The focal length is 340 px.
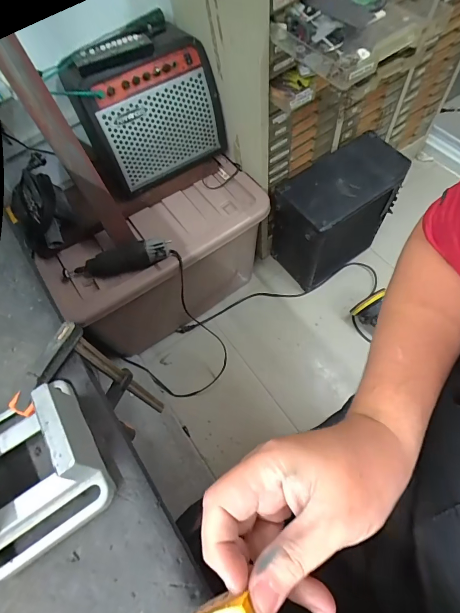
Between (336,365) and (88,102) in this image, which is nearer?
(88,102)

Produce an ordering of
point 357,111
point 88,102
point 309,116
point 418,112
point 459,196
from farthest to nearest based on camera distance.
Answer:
1. point 418,112
2. point 357,111
3. point 309,116
4. point 88,102
5. point 459,196

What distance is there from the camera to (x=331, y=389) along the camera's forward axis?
1.00 meters

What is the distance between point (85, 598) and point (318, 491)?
17.5cm

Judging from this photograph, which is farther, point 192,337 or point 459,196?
point 192,337

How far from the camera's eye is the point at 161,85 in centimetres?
77.2

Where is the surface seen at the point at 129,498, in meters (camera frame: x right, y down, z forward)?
(-0.076, 0.144, 0.257)

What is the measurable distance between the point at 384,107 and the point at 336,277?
0.51 m

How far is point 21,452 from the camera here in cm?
27.8

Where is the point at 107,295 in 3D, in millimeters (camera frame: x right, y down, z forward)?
(-289, -25, 808)

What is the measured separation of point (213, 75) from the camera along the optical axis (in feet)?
2.66

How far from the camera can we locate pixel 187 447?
37.99 inches

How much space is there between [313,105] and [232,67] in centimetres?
20.7

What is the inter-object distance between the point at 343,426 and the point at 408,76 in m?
1.04

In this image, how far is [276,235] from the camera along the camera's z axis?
3.503ft

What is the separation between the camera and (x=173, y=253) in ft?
2.69

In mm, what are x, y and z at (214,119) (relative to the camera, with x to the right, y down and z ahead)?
(-39, -474, 872)

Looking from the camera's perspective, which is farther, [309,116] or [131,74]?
[309,116]

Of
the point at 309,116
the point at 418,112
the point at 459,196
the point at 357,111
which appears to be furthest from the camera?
the point at 418,112

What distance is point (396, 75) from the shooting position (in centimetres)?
89.0

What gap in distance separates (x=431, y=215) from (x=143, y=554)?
387 millimetres

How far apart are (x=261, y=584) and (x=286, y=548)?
0.074 ft

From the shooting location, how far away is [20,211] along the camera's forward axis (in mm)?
785
